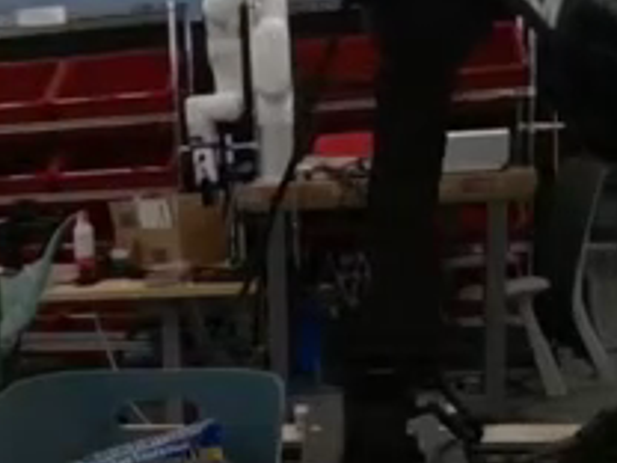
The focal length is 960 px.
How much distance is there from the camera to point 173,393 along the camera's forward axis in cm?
58.8

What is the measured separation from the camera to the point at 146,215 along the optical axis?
2436mm

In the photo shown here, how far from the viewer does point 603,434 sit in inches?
27.51

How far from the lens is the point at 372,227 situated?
2.248 feet

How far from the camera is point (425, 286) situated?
69.8 cm

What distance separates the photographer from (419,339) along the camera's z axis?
71.0 centimetres
